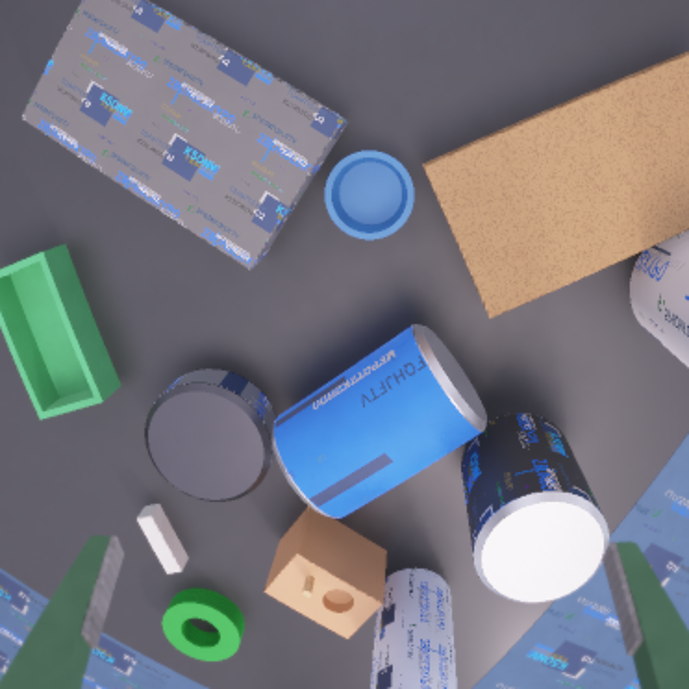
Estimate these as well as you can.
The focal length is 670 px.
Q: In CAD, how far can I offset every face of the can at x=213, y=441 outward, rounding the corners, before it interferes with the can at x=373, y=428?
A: 0.6 cm
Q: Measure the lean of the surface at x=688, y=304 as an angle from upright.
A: 0°
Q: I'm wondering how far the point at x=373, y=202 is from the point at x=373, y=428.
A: 13.4 cm
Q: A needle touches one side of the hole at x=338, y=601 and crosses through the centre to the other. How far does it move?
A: 2.0 cm
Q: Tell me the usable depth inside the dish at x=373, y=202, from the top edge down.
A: 1.4 cm
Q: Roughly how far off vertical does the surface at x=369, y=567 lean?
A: 0°
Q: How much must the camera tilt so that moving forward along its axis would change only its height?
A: 18°
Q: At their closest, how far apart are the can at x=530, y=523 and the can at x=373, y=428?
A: 1.5 cm
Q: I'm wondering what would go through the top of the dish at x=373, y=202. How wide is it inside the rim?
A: 4.4 cm
